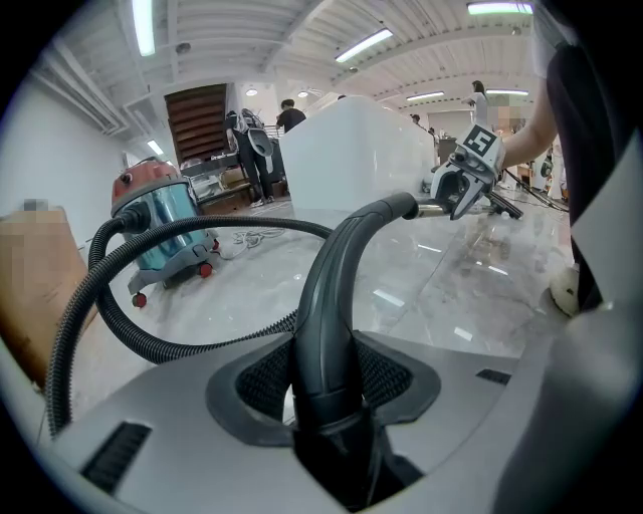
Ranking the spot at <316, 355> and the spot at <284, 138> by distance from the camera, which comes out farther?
the spot at <284, 138>
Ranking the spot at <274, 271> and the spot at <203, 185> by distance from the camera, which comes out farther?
the spot at <203, 185>
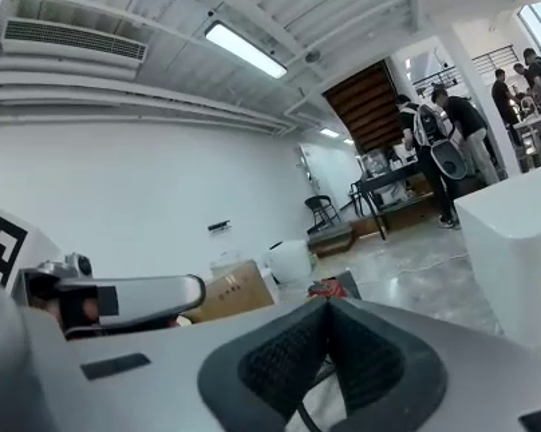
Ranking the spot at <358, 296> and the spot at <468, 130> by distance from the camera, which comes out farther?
the spot at <468, 130>
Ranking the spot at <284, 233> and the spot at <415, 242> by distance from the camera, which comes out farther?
the spot at <284, 233>
